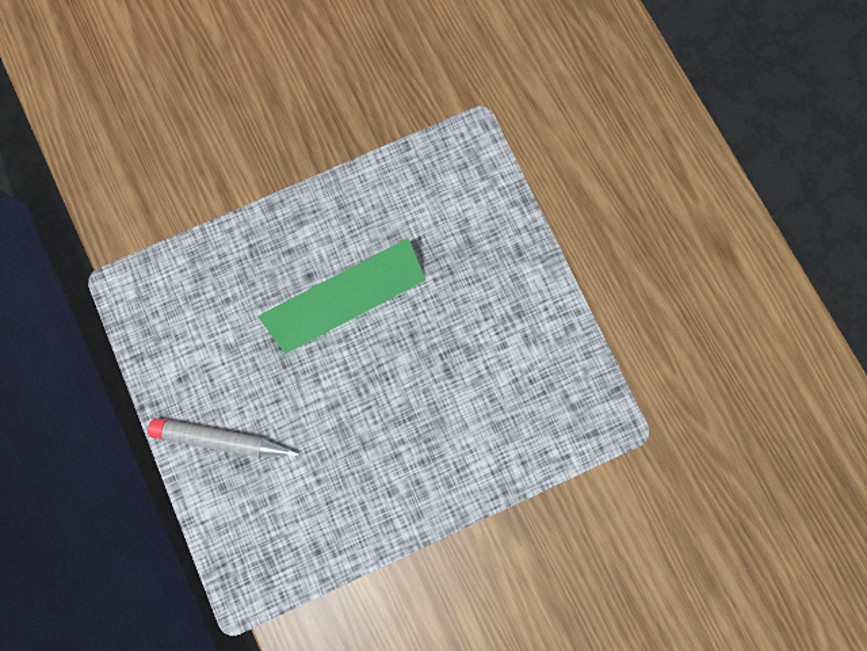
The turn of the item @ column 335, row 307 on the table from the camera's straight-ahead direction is 62 deg.
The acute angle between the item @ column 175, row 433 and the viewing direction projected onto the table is 79 deg.
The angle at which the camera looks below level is 81 deg.
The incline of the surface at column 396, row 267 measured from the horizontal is 56 deg.
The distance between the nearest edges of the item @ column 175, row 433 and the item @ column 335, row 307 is 7cm.
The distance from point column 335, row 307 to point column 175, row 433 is 16cm.
